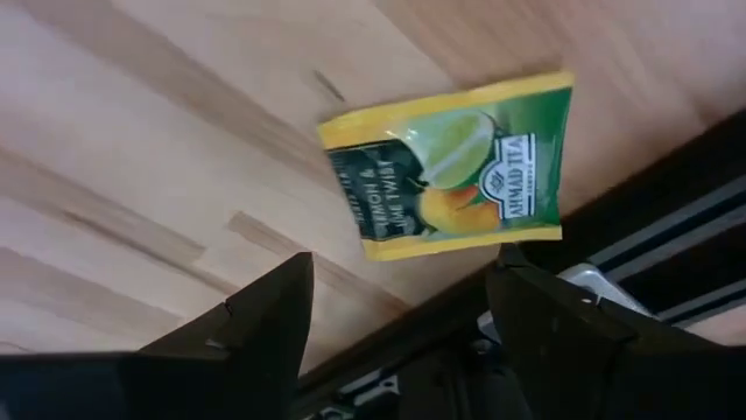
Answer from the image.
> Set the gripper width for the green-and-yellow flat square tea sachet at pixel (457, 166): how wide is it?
2.9 in
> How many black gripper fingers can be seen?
two
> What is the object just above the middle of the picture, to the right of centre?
a tea sachet
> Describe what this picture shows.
A green-and-yellow Ahmad Tea sachet lies on a light wooden surface in front of a gripper's two black fingers, beside a dark metal rail.
